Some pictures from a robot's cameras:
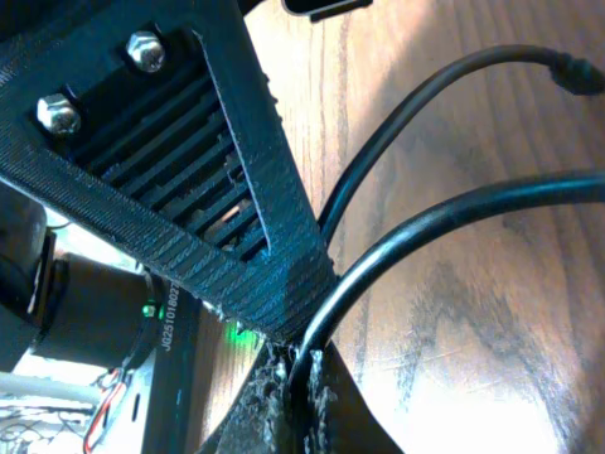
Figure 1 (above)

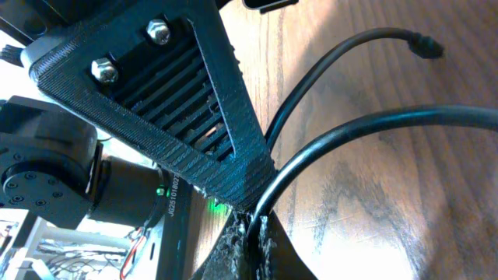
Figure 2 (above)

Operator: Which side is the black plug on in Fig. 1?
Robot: right
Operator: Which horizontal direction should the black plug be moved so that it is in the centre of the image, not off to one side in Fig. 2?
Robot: left
